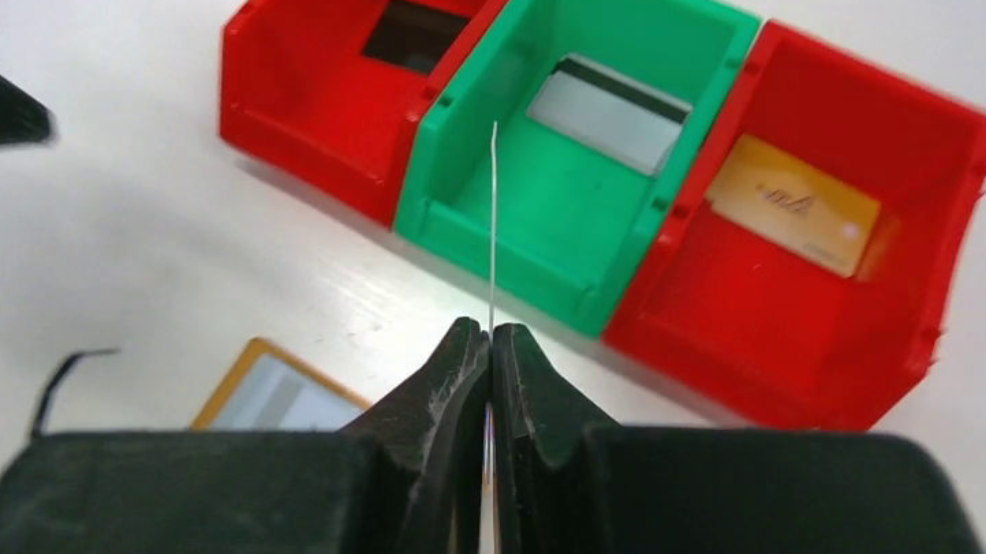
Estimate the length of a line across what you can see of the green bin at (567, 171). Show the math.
Real span ≈ 11.8 cm
Edge pixels: (462, 66), (680, 181)
Span in pixels = √((680 - 462)² + (181 - 66)²) = 246 px
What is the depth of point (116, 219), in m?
0.348
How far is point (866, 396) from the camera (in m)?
0.256
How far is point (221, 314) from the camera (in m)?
0.327
